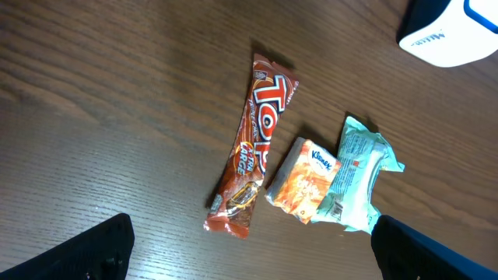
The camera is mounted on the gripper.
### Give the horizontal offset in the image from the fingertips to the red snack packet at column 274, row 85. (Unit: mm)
right by 21 mm

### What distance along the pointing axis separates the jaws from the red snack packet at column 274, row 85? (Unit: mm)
154 mm

